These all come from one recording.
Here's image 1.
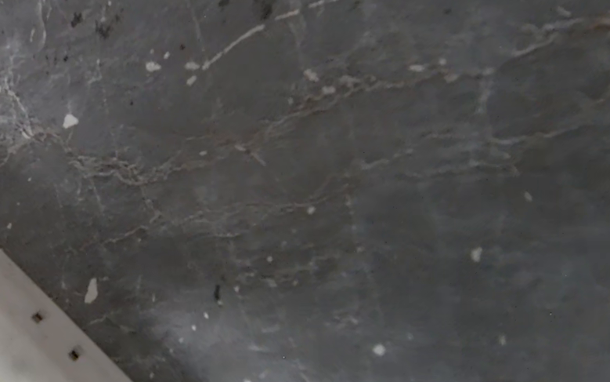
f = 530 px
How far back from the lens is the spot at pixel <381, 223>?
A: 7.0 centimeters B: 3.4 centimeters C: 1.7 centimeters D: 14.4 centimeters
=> D
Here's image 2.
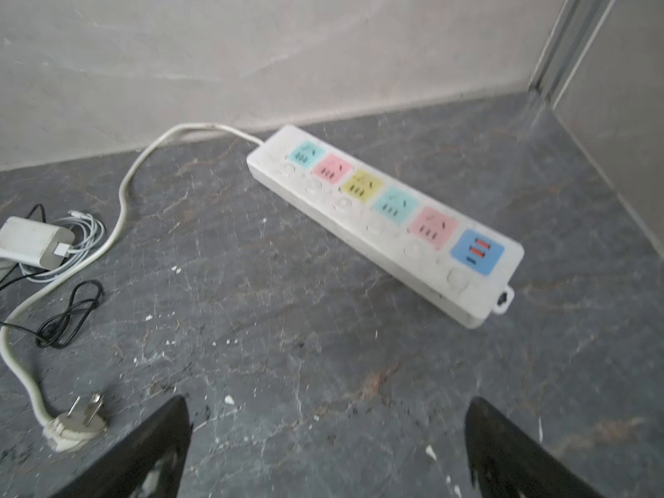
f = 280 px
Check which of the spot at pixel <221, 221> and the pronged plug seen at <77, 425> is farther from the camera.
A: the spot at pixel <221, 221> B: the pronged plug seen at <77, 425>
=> A
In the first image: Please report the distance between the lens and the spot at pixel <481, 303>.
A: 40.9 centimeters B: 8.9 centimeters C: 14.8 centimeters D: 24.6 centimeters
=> C
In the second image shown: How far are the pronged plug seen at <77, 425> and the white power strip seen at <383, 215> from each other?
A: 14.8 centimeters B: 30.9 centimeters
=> B
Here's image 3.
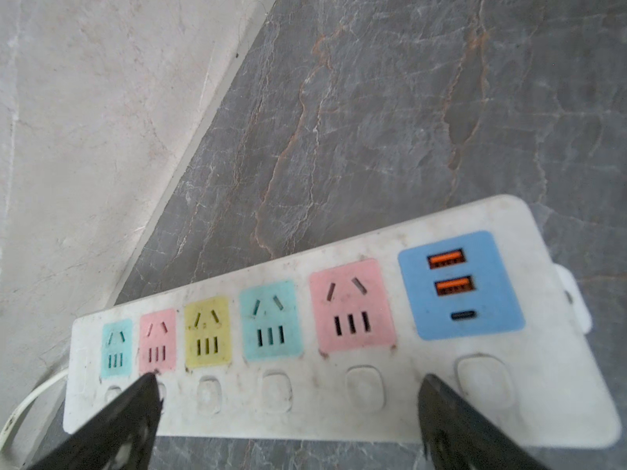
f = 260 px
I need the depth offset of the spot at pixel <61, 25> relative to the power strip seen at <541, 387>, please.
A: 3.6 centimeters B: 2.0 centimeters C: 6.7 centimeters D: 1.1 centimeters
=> C
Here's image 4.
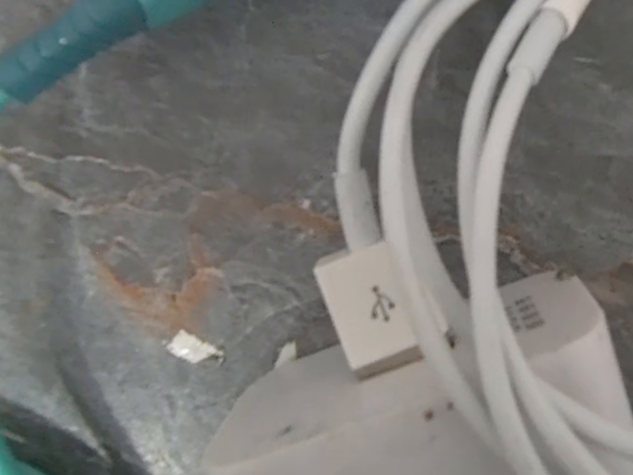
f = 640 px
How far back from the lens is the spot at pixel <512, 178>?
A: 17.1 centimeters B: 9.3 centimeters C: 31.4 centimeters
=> B
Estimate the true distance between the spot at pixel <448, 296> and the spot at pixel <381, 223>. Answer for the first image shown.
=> 2.2 centimeters
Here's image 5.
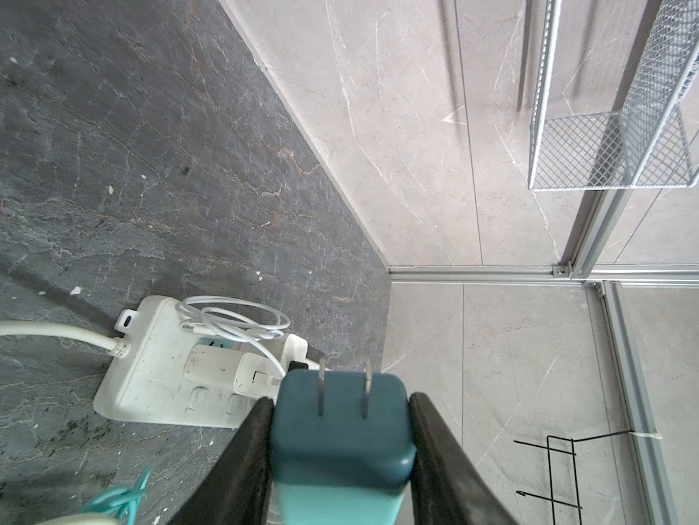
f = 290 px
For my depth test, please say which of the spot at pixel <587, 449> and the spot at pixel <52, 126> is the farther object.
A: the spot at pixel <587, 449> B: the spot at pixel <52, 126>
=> A
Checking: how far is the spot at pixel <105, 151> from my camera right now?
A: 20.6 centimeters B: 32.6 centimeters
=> A
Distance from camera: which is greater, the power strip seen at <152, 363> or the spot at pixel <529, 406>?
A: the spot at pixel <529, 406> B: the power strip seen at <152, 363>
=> A
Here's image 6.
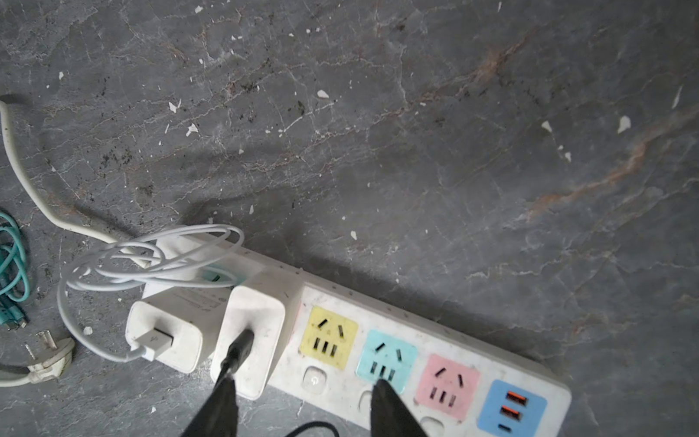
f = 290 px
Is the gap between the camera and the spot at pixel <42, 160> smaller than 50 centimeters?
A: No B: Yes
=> B
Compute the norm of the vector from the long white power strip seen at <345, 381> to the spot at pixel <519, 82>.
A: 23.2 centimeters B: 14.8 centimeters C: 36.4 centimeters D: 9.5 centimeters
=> A
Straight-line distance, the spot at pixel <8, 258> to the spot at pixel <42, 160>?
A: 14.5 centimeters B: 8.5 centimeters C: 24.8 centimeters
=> B
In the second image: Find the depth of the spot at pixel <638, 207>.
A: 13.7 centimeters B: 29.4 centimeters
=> B
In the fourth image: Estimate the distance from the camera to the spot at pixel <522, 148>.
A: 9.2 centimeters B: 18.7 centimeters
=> A
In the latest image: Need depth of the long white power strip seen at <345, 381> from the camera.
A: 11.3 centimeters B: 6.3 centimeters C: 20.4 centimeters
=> C
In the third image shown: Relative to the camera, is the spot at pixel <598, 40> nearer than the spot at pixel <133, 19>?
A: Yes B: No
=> A
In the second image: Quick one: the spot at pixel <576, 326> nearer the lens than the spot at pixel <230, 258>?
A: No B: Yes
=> B
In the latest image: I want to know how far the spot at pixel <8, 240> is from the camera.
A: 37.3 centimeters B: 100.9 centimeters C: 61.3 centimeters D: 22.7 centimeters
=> D
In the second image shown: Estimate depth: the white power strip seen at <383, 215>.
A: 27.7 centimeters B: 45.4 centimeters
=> A
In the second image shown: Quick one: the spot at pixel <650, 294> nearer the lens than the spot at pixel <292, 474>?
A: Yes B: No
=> B
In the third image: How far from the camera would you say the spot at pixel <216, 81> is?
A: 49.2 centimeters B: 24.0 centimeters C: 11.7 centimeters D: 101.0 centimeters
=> B
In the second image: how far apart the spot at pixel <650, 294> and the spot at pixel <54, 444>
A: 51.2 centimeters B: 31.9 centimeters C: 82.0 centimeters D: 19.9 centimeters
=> A
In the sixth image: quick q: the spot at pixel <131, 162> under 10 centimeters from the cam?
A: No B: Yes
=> A
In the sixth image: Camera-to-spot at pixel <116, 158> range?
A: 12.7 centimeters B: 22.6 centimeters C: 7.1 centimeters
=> B
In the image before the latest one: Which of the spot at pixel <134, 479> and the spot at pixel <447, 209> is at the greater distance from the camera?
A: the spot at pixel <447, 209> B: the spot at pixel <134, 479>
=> A
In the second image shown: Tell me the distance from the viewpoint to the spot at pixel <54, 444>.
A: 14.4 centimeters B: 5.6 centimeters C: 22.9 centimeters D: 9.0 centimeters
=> C
